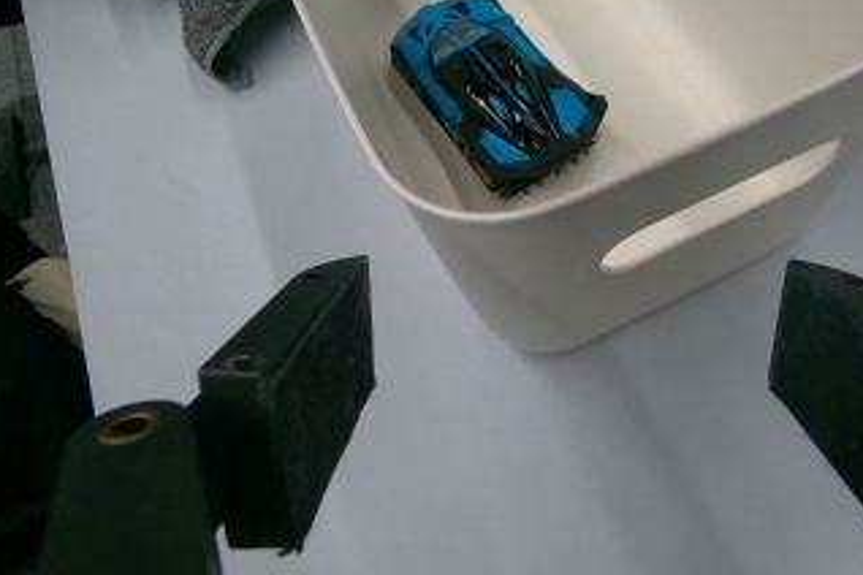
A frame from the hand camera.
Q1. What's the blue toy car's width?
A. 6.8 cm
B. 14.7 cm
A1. A

